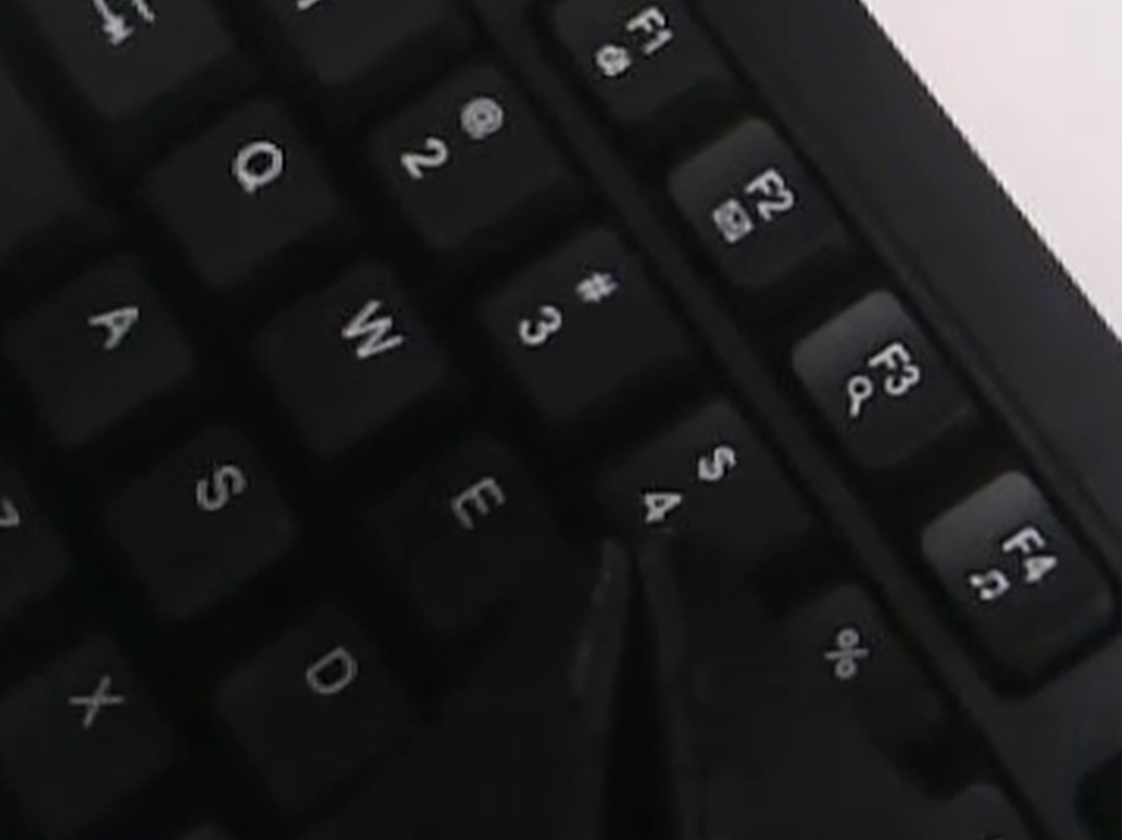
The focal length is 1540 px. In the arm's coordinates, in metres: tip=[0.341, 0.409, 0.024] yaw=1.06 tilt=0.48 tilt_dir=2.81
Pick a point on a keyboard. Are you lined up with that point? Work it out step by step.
Keyboard: pixel (374, 186)
Going straight down, the gripper lands at: (641, 703)
Error right in the picture ≈ -0.026 m
Error up in the picture ≈ 0.046 m
Picture right, in the arm's axes = (cos(yaw), sin(yaw)) = (cos(1.06), sin(1.06)) = (0.489, 0.872)
Picture up, in the arm's axes = (-sin(yaw), cos(yaw)) = (-0.872, 0.489)
Move = error right · picture right + error up · picture up = -0.026 · (0.489, 0.872) + 0.046 · (-0.872, 0.489) = (-0.053, 0.000) m
Goal = tip + move = (0.341, 0.409) + (-0.053, 0.000) = (0.288, 0.409) m
Distance to move = √((-0.053)² + 0.000²) = 0.053 m
Lined up (within 0.02 m)? 0.053 ≥ 0.02, so no
